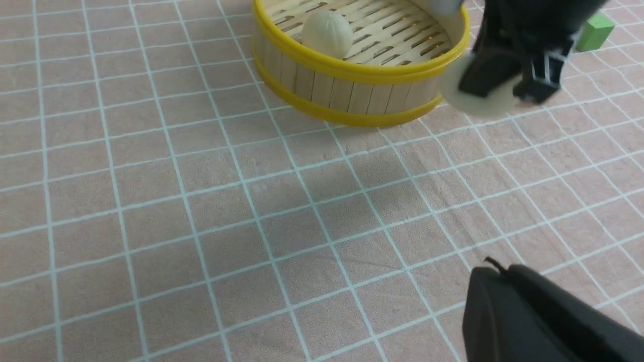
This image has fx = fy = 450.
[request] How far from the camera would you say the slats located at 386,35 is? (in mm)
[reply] 494 mm
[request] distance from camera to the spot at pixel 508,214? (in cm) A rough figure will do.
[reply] 41 cm
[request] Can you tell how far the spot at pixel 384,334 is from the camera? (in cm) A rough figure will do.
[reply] 32 cm
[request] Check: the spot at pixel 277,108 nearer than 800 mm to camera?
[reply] Yes
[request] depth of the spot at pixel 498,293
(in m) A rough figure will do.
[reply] 0.10 m
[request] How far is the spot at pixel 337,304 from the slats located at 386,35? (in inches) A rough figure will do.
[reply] 12 in
